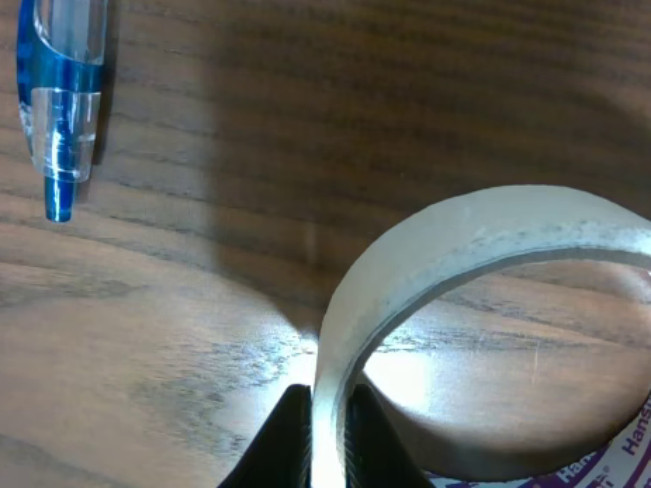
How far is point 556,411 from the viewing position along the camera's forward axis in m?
0.115

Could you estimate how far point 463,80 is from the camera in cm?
8.8

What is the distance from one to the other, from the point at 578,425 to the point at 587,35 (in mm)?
93

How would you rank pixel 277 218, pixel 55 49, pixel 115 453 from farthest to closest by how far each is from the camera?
pixel 115 453
pixel 277 218
pixel 55 49

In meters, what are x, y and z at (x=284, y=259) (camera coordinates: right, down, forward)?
(-0.009, 0.004, 0.103)

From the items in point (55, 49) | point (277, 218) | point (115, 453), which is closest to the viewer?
point (55, 49)

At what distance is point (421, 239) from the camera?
0.084 m

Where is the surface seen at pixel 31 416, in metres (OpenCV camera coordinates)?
(-0.080, 0.047, 0.123)

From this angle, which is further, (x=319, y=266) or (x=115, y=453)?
(x=115, y=453)

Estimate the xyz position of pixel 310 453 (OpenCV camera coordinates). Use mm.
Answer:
(-3, 40, 87)

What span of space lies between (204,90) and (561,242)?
2.80 inches

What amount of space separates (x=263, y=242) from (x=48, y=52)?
0.053 metres

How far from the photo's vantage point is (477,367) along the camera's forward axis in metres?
0.112

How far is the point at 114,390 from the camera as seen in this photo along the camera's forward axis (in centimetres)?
11.9

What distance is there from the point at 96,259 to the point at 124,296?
0.035 feet

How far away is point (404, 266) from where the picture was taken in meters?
0.080

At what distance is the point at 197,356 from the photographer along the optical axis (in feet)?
0.373

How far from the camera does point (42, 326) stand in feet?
0.369

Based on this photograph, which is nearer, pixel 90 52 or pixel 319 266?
pixel 90 52

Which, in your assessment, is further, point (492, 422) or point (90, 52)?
point (492, 422)

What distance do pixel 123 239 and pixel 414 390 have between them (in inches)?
3.10

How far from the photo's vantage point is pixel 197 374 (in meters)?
0.116

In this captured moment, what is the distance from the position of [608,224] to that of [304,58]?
0.201ft
